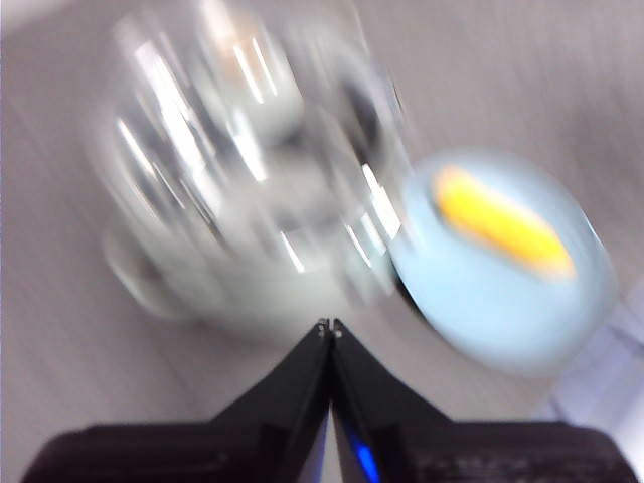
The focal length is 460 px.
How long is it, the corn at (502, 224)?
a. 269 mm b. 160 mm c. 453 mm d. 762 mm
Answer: b
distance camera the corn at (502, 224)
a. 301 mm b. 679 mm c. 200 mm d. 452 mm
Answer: d
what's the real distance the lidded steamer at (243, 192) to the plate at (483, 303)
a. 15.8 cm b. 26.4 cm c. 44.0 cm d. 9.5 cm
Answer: b
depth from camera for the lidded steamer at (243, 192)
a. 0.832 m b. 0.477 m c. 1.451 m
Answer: b
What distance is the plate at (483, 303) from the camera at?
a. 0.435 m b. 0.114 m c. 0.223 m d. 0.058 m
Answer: a
